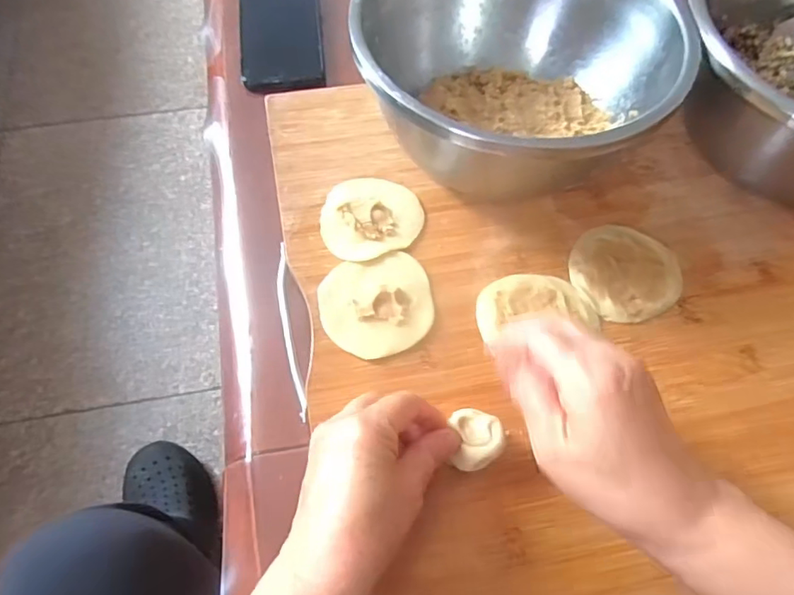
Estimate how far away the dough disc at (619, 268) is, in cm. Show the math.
Opposite edges: (568, 272), (682, 272)
True size ≈ 8.3 cm
Size in the image = 682 - 568 = 114 px
Focal length ≈ 560 px
Depth = focal length × true size / size in the image = 560 × 8.3 / 114 = 40.8 cm
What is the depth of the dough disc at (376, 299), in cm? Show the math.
Opposite edges: (317, 306), (434, 306)
True size ≈ 8.2 cm
Size in the image = 434 - 317 = 117 px
Depth = focal length × true size / size in the image = 560 × 8.2 / 117 = 39.2 cm
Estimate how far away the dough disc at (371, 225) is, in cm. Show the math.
Opposite edges: (319, 220), (425, 220)
True size ≈ 8.0 cm
Size in the image = 425 - 319 = 106 px
Depth = focal length × true size / size in the image = 560 × 8.0 / 106 = 42.3 cm
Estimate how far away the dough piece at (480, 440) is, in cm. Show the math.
Opposite edges: (472, 408), (472, 472)
True size ≈ 3.8 cm
Size in the image = 472 - 408 = 64 px
Depth = focal length × true size / size in the image = 560 × 3.8 / 64 = 33.2 cm
